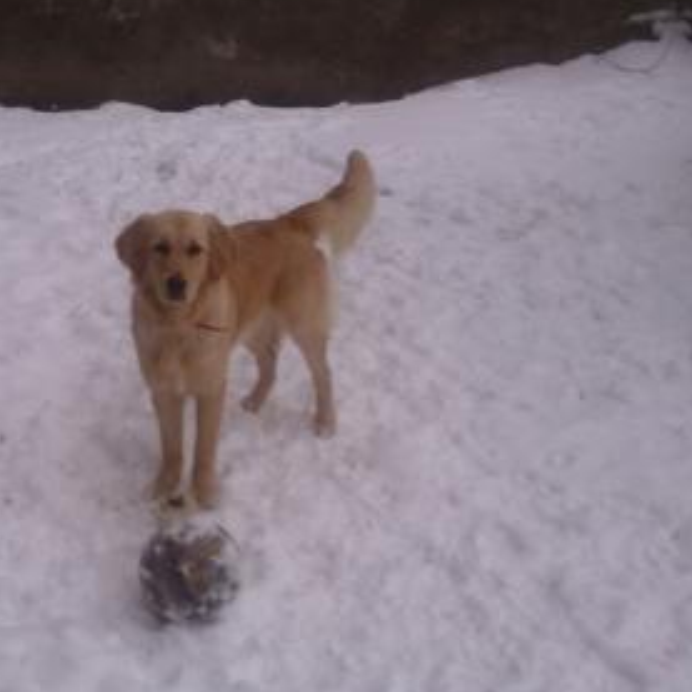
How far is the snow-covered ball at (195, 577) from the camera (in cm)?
309.0
